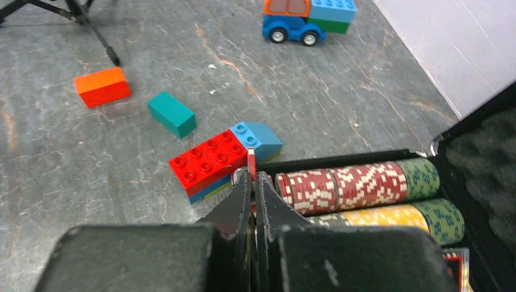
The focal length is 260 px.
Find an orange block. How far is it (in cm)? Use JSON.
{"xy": [101, 86], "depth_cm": 29.2}
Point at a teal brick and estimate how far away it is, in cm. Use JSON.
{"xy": [174, 115], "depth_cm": 28.0}
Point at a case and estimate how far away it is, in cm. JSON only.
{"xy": [470, 153], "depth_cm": 24.3}
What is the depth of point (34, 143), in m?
0.275
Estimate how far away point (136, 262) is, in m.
0.031
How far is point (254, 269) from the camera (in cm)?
9.0
